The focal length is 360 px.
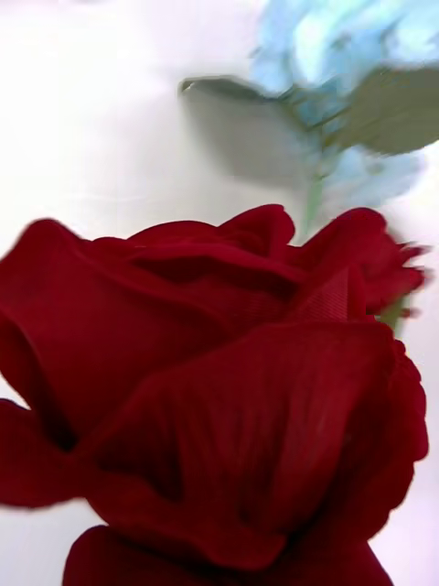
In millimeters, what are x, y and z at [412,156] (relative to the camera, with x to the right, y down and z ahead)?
(145, -102, 263)

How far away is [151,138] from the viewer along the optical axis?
27.5 centimetres

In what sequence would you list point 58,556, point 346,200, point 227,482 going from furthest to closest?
point 346,200, point 58,556, point 227,482

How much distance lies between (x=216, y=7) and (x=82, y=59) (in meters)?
0.120

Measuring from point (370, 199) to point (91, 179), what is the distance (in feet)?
0.730

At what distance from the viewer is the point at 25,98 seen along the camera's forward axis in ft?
0.822

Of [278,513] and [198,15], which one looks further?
[198,15]

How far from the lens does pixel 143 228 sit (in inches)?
10.74

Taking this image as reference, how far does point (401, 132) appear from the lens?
239 millimetres

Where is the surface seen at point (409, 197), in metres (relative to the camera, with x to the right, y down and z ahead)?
(0.185, -0.093, 0.344)

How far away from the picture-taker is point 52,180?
0.837 ft

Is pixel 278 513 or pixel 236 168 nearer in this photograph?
pixel 278 513

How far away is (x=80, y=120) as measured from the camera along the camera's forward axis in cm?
26.1

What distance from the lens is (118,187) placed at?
26.8cm

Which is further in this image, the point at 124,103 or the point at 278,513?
the point at 124,103

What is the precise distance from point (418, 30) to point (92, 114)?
21.3 cm

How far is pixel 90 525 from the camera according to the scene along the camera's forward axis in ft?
0.849

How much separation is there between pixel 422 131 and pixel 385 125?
2.6cm

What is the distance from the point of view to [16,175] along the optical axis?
0.815 feet

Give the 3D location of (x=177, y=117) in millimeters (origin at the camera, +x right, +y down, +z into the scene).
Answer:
(-31, -138, 281)

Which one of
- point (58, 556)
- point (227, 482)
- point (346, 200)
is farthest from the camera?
point (346, 200)

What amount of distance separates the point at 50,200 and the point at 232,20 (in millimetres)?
211

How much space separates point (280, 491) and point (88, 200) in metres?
0.246
